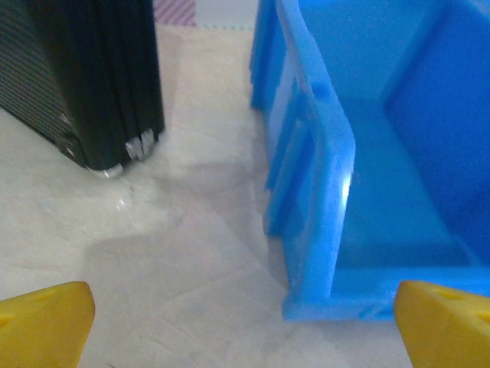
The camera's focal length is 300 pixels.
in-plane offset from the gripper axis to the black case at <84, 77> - 8 cm to the left, 6 cm up
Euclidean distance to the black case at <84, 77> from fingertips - 13 cm
